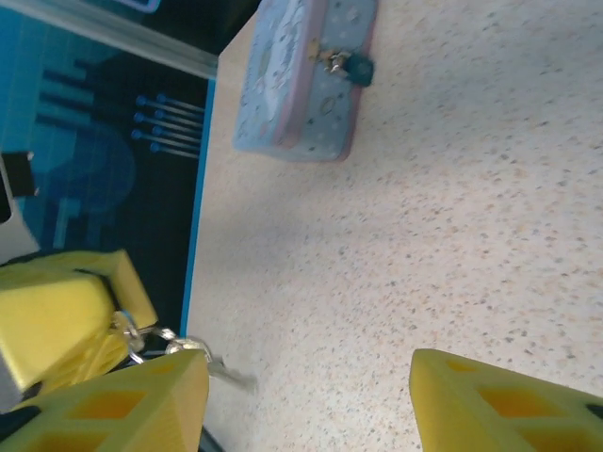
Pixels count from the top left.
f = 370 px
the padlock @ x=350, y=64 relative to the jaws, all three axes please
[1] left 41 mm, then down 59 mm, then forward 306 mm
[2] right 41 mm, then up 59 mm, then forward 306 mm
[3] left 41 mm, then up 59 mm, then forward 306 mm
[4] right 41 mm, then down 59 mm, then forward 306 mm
[2]
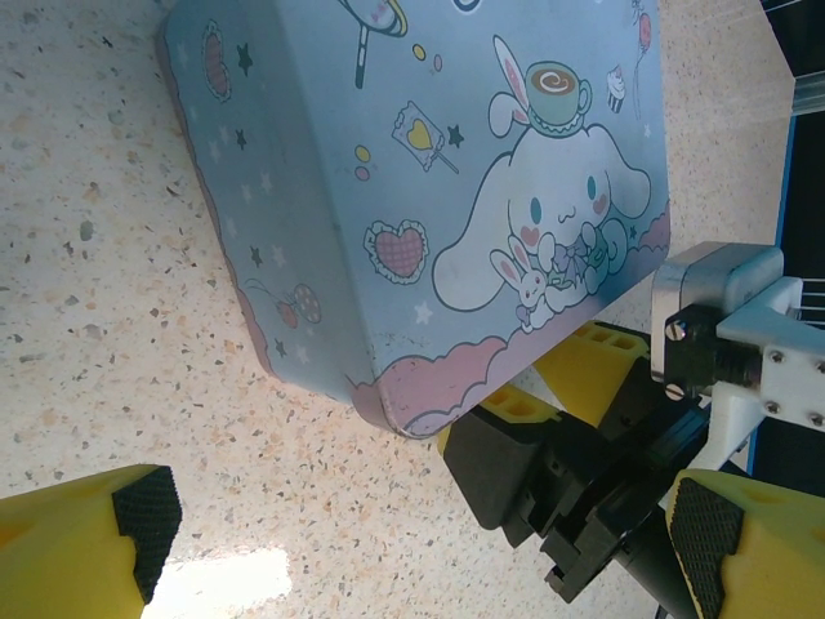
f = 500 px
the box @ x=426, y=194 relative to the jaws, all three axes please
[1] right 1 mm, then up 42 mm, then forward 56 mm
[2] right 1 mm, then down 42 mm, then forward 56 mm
[1]
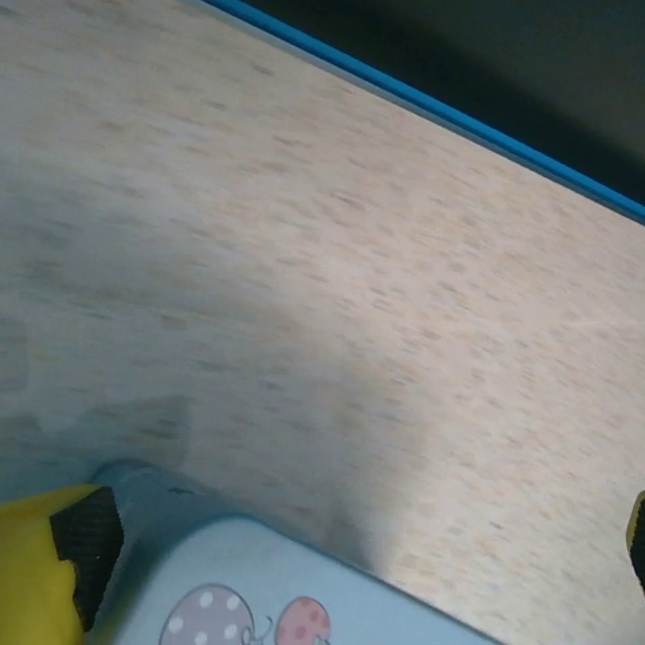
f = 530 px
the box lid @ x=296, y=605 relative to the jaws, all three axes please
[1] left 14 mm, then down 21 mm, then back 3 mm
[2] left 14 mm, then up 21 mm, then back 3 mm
[1]
